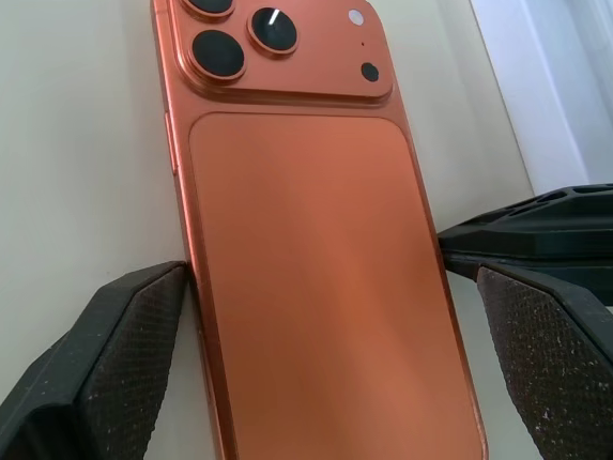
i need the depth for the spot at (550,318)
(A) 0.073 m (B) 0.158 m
A
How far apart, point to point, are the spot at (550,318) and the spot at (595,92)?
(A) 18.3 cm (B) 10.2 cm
A
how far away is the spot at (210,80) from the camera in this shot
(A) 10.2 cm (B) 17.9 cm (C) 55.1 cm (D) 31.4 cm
A
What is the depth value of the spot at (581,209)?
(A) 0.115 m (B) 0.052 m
A
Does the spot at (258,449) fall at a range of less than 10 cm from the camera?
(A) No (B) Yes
B
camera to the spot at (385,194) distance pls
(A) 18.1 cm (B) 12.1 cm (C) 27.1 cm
B
